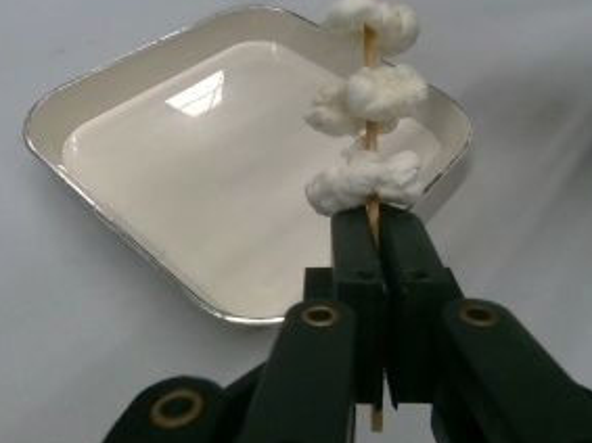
distance camera the spot at column 578, row 32
A: 29cm B: 45cm
=> A
am i right that the spot at column 540, row 205 is further from camera than the spot at column 189, row 354
A: No B: Yes
=> B
Measure the white square plate seen at column 195, row 164 to the spot at column 536, row 331, straight line.
A: 9cm B: 39cm C: 15cm D: 24cm
=> C
Distance of the spot at column 542, row 226 relative to the spot at column 189, row 354?
A: 35cm B: 23cm C: 15cm D: 54cm
=> C
What's the length of the vector from the spot at column 590, row 19 to the spot at column 540, row 205?
A: 5cm B: 19cm C: 3cm D: 10cm
=> B
Compute the depth of the white square plate seen at column 195, row 164 in camera coordinates.
A: 58cm B: 20cm C: 12cm D: 34cm
=> B
